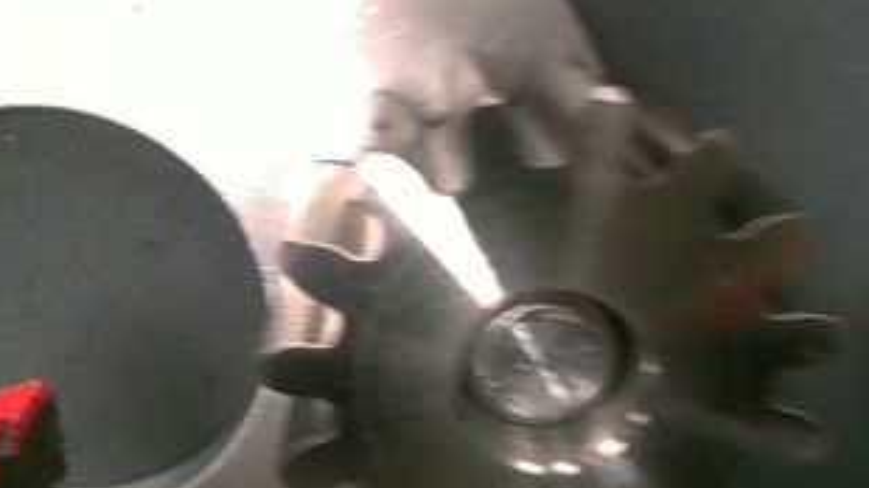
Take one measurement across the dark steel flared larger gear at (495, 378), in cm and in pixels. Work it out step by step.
True size ~ 4.5 cm
Edges: (291, 426), (783, 311)
Size in the image = sqrt((783 - 291)**2 + (426 - 311)**2) = 505 px
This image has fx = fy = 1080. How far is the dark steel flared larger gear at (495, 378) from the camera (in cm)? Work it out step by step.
Distance = focal length * true size / size in the image = 1080 * 4.5 / 505 = 9.6 cm
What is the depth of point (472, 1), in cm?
11.8
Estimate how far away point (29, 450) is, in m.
0.088
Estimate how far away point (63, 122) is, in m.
0.124
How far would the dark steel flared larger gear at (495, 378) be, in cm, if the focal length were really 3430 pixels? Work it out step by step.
Distance = focal length * true size / size in the image = 3430 * 4.5 / 505 = 30.6 cm
